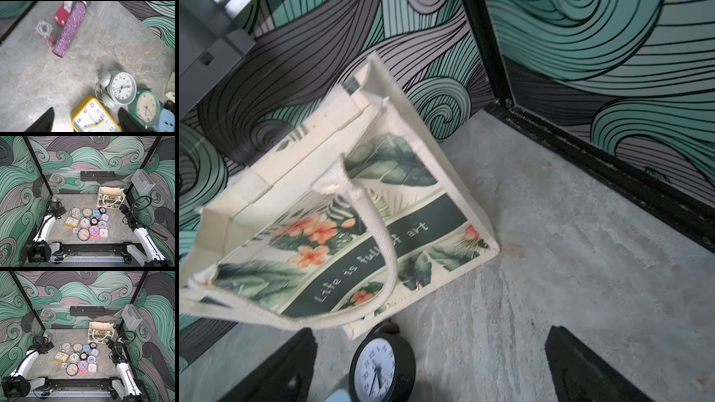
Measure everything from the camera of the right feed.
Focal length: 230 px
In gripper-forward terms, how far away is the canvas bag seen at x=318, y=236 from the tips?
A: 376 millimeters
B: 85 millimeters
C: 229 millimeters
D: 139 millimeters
D
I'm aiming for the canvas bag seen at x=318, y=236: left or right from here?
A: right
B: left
B
